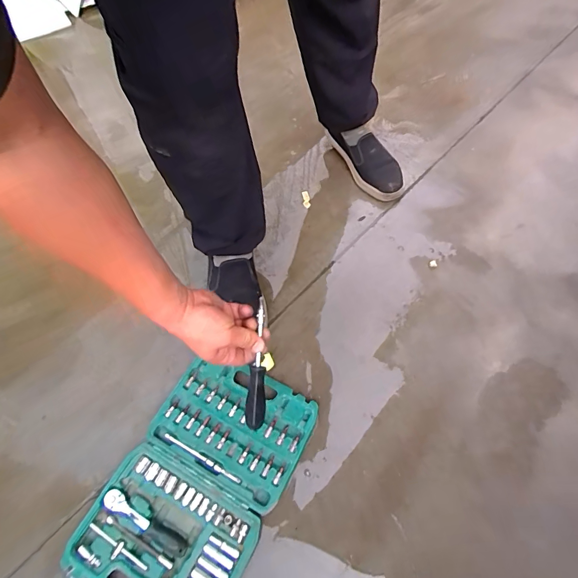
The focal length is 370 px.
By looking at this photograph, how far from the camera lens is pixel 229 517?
0.60 meters

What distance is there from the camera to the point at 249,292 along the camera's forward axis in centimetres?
75.7

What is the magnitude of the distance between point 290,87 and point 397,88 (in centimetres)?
33.4

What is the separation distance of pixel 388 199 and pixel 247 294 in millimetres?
444

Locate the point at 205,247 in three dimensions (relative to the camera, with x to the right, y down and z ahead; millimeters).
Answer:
(-158, -79, 706)

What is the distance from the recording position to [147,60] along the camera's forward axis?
1.210 ft

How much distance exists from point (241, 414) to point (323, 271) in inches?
13.51

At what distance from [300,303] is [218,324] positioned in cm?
33.4

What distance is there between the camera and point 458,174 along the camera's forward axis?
98.4 centimetres

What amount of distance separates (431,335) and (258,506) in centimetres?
45.0

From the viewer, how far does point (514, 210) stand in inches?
35.36

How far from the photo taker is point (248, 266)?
0.77m

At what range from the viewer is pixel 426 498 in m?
0.62

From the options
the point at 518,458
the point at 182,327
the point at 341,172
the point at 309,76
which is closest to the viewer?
the point at 182,327

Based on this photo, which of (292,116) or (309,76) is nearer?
(309,76)

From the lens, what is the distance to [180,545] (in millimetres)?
586

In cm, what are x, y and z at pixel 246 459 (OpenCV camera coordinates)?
(-7.2, 29.0, 63.9)

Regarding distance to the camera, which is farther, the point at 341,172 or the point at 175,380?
the point at 341,172

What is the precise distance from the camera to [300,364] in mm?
721

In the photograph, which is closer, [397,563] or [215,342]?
[215,342]

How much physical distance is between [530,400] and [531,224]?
1.371 ft

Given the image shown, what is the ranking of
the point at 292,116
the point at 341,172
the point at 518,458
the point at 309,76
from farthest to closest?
1. the point at 292,116
2. the point at 341,172
3. the point at 309,76
4. the point at 518,458

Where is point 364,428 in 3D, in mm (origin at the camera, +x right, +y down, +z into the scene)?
(136, 252, 674)
